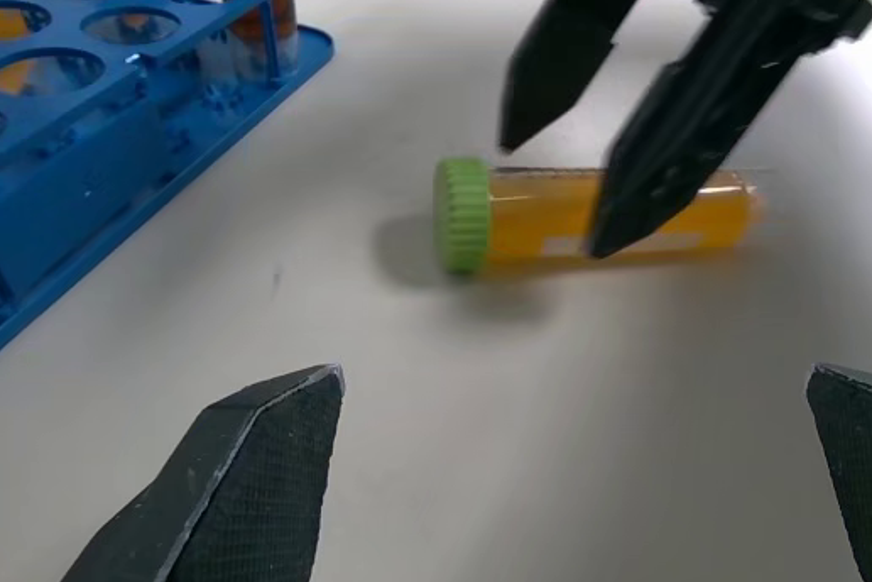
How long is the green cap at [463, 208], measured along its longest visible side? Roughly is fine. -> 0.03 m
What is the distance between the camera and the green cap at [463, 208]? Roughly is fine. -> 0.19 m
